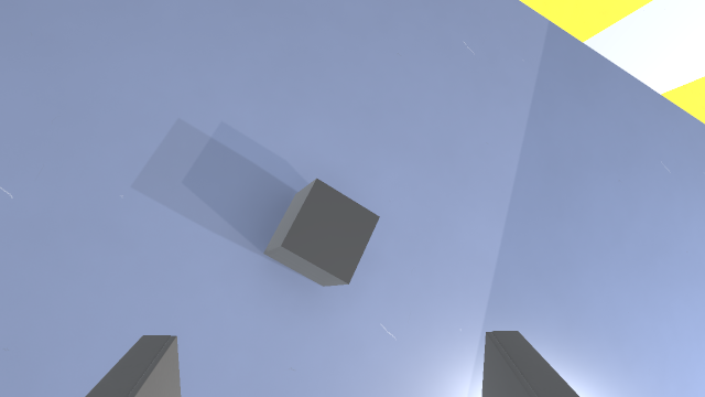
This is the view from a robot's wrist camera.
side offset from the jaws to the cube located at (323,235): 0.6 cm to the left
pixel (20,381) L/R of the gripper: left
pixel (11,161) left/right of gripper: left
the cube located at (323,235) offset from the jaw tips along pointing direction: 15.2 cm
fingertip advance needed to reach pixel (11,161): 15.4 cm
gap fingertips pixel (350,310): 19.9 cm
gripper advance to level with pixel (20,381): 11.4 cm
